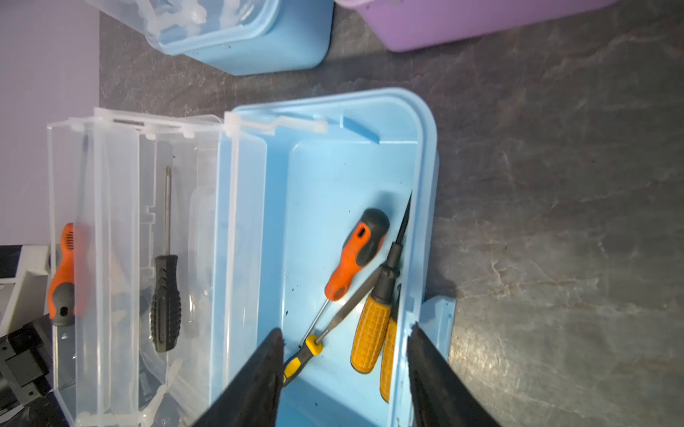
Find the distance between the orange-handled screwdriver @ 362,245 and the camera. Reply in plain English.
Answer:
It's 18.3 centimetres away.
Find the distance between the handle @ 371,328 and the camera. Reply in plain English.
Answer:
It's 18.4 centimetres away.
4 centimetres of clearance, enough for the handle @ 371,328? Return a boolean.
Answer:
true
